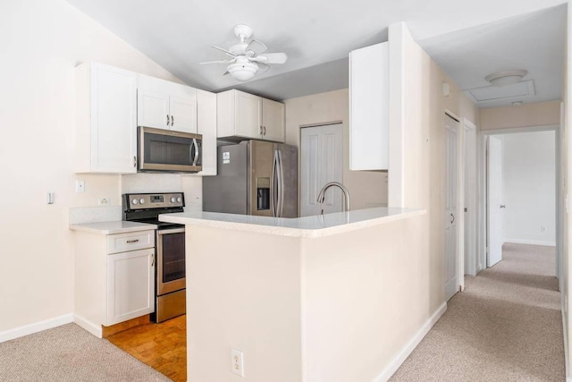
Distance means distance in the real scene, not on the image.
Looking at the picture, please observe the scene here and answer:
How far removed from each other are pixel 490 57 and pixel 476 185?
2.34m

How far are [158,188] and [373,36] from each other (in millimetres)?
2563

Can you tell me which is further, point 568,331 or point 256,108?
point 256,108

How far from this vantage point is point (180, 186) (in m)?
4.07

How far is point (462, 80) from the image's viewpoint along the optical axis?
3.78 meters

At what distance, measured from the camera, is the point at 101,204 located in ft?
11.1

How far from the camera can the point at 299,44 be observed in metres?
3.12

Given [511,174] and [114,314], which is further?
[511,174]

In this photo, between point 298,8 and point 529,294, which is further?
point 529,294

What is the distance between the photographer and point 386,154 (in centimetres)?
270

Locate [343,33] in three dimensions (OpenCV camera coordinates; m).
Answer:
(0.45, -1.24, 2.84)

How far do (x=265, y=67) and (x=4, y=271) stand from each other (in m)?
2.71

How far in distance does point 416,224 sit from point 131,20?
118 inches

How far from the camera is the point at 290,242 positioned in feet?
5.04

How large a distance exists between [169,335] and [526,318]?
311 centimetres

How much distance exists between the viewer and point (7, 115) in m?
2.84

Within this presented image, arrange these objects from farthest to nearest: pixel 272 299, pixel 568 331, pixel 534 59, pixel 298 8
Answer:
pixel 534 59, pixel 298 8, pixel 568 331, pixel 272 299

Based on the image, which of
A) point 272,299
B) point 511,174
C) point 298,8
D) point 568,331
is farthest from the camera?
point 511,174

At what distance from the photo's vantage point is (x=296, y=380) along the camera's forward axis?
1.53 meters

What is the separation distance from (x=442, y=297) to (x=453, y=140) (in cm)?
171

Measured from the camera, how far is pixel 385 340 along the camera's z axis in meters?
2.21

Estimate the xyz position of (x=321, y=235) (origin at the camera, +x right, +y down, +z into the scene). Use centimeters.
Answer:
(13, 16, 130)

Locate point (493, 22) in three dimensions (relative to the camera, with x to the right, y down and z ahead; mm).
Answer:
(1413, -1143, 2453)
